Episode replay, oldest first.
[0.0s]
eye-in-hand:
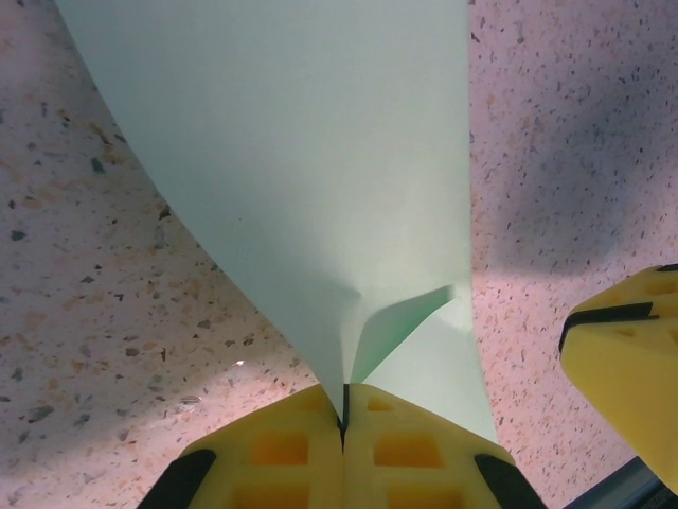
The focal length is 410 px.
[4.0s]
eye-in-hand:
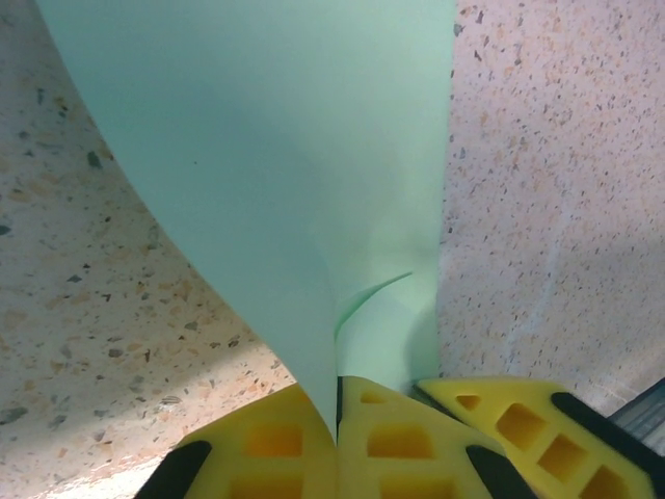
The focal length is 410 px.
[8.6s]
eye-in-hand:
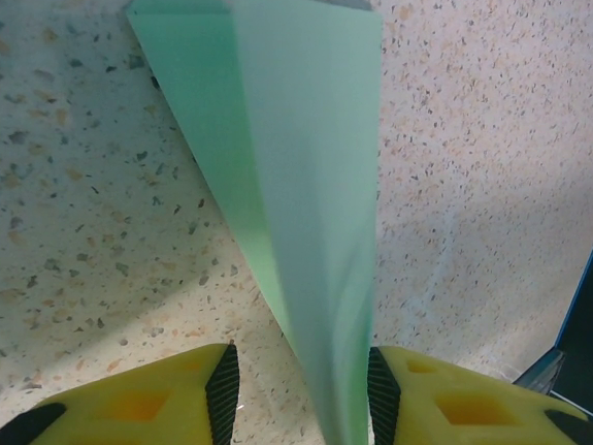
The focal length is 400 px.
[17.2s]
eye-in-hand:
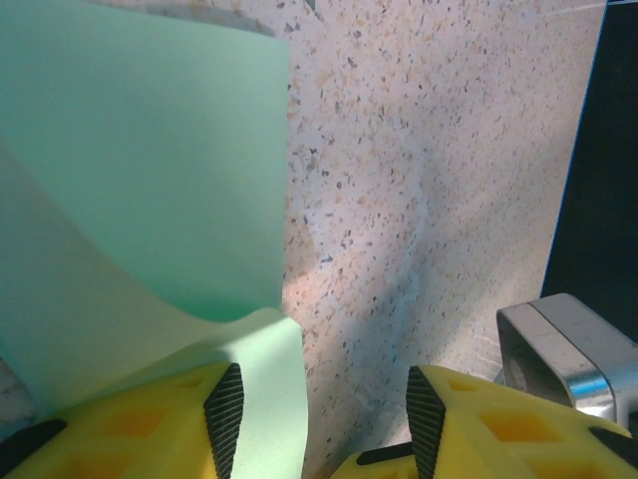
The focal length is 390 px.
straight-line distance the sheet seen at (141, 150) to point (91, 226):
16 millimeters.
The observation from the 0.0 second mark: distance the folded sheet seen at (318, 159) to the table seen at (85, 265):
58 millimeters.
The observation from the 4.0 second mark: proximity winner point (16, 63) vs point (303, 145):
Point (16, 63).
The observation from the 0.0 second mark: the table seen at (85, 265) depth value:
83 millimeters.
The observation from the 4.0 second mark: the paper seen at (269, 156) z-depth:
94 millimeters.
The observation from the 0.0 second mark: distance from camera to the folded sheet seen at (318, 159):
105 millimeters.
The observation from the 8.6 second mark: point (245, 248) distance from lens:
118 millimeters.
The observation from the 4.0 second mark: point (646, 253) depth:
264 millimeters.
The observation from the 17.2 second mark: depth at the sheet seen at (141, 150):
69 millimeters.
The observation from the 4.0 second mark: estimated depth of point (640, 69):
181 millimeters.
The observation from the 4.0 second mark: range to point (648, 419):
433 millimeters.
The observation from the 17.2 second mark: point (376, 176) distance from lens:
128 millimeters.
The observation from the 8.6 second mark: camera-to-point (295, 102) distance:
111 millimeters.
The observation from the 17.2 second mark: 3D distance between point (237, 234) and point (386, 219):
66 millimeters.
